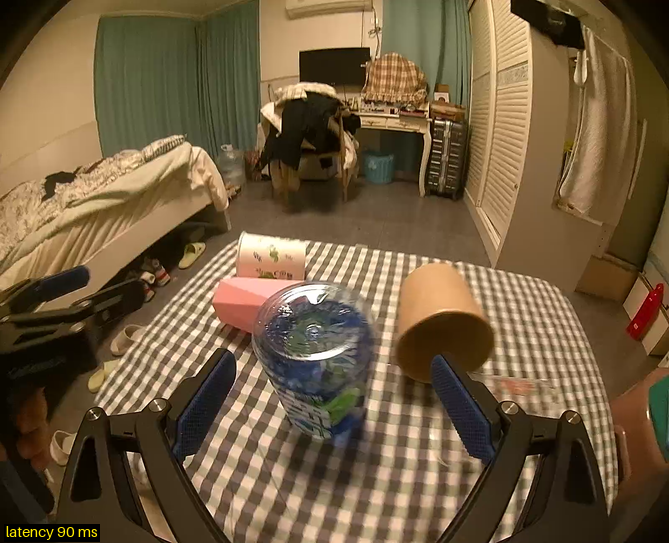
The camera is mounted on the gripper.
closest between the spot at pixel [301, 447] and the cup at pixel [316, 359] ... The cup at pixel [316, 359].
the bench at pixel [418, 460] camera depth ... 0.16 metres.
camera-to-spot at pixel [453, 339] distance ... 0.22 metres.
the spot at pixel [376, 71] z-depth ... 1.81 metres.
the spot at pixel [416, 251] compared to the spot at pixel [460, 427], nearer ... The spot at pixel [460, 427].
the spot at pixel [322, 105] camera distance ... 1.29 metres.
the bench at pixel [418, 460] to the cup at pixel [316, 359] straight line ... 0.13 metres.
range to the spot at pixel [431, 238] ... 1.52 metres.
